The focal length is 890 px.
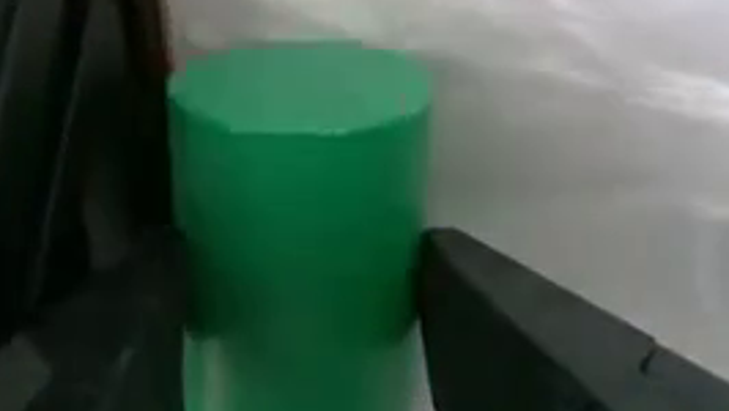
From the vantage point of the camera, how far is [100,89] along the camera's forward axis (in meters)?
0.102

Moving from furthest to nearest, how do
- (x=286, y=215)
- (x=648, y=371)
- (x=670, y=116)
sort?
1. (x=670, y=116)
2. (x=286, y=215)
3. (x=648, y=371)

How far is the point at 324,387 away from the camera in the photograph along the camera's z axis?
105 mm

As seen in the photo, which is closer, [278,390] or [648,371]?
[648,371]

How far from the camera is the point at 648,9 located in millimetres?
110

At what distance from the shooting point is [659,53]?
11.2 centimetres

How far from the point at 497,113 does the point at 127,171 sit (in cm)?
4.8

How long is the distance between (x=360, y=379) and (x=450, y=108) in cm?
3.7

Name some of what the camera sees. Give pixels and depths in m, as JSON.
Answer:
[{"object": "green cylinder block", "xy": [300, 160], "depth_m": 0.092}]

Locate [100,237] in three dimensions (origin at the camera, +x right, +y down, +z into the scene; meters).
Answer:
(-0.033, 0.004, 0.109)

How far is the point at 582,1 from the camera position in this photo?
0.362ft

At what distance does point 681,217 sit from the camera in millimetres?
122

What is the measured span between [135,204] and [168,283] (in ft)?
0.101

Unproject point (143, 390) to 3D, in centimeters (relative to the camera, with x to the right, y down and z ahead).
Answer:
(-1.9, 1.6, 7.5)

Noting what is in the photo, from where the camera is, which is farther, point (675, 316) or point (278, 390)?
point (675, 316)

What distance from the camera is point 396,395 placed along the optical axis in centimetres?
11.2

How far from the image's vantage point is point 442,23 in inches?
4.48

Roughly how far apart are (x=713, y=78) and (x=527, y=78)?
21mm
